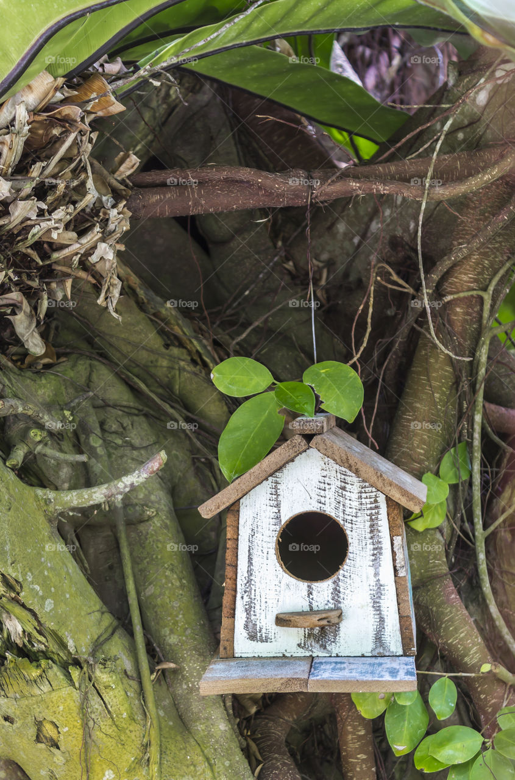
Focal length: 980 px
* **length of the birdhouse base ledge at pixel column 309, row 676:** 13.6 centimeters
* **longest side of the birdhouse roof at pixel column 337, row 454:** 15.1 centimeters
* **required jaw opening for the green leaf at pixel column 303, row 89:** 9.8 centimeters
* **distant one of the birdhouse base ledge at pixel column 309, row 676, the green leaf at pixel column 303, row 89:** the green leaf
